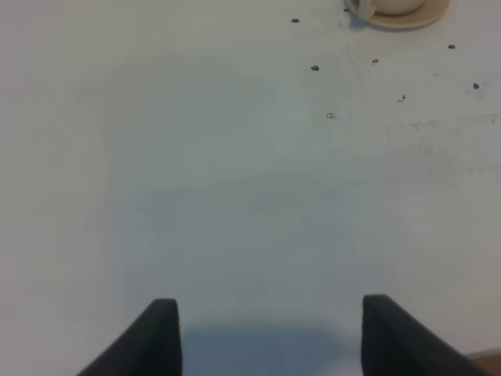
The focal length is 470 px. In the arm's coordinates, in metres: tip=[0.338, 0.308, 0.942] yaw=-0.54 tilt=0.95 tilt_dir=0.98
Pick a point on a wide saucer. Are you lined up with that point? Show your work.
Wide saucer: pixel (407, 17)
Where the gripper would land if lowered vertically: below the image
Gap right in the image ≈ 0.168 m
Gap up in the image ≈ 0.367 m
Image right, in the arm's axes = (cos(yaw), sin(yaw)) = (cos(-0.54), sin(-0.54)) = (0.858, -0.514)
Image up, in the arm's axes = (-sin(yaw), cos(yaw)) = (0.514, 0.858)
Move = gap right * image right + gap up * image up = 0.168 * (0.858, -0.514) + 0.367 * (0.514, 0.858) = (0.333, 0.229) m
New position = tip + move = (0.338, 0.308) + (0.333, 0.229) = (0.671, 0.537) m
Distance to move = sqrt(0.333^2 + 0.229^2) = 0.404 m
Lined up (within 0.02 m)? 0.404 >= 0.02, so no
